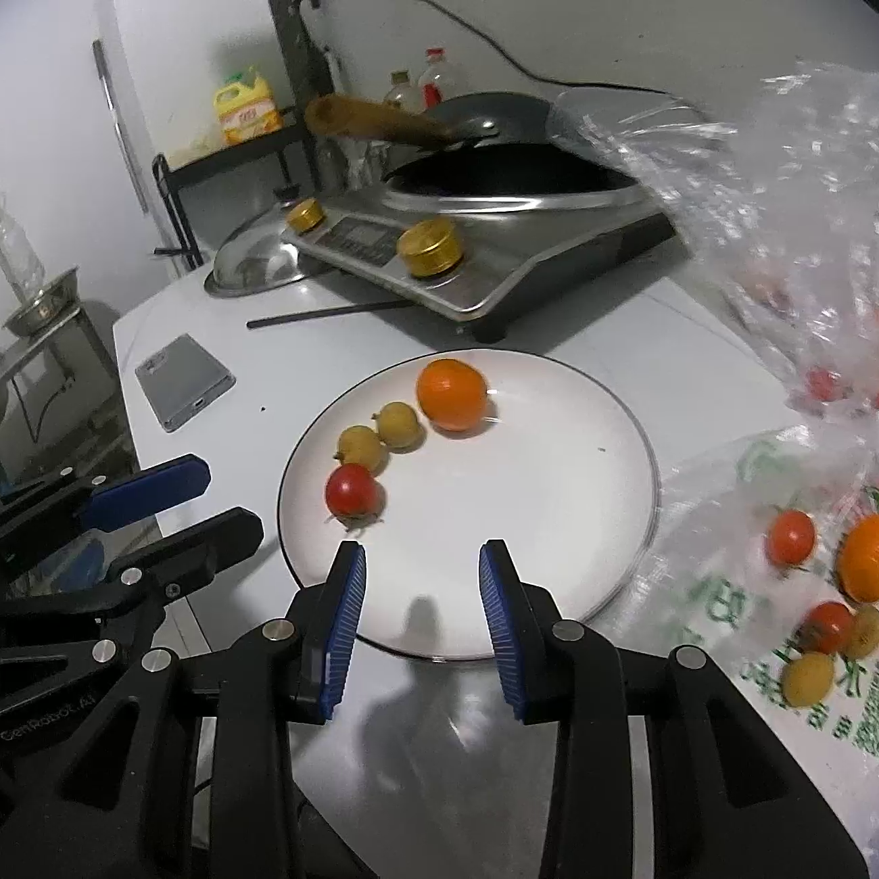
[request] What would you say the width of the red tomato @ (353, 495) is? Give it in cm. No need to be exact.
[reply] 3
[request] What distance separates the red tomato @ (353, 495) from the white plate @ (556, 477)? Give it in cm. No need to be exact.
[reply] 10
